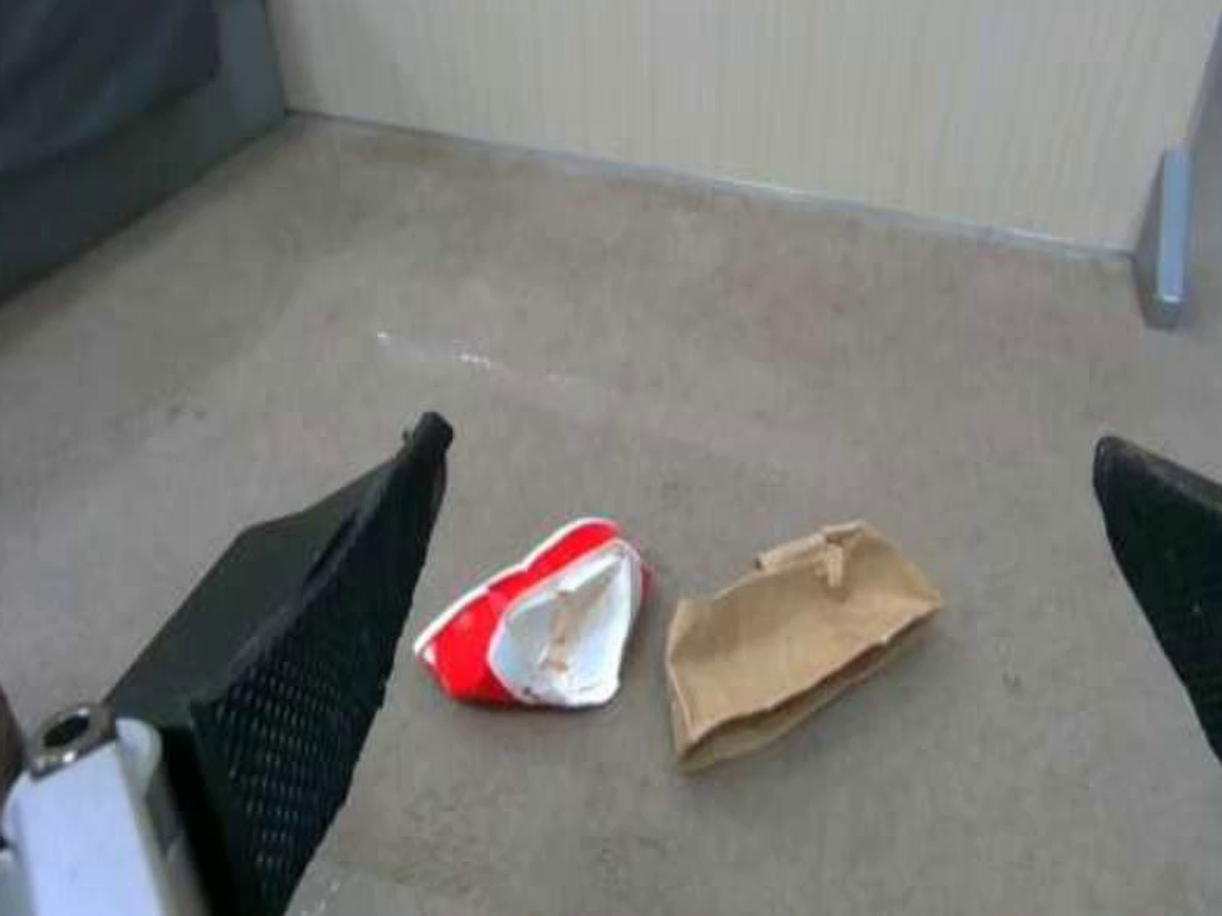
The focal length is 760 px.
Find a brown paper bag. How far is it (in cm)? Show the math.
Position in the image: (784, 637)
Opposite edges: (670, 703), (914, 563)
Size in the image = √((914 - 670)² + (703 - 563)²) = 281 px
Actual size ≈ 19.2 cm
Depth = focal length · actual size / size in the image = 760 · 19.2 / 281 = 51.9 cm
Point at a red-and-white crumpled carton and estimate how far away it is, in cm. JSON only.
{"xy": [537, 632], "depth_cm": 49.8}
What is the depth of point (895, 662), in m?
0.558
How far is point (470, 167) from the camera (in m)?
1.079
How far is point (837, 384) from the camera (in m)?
0.785
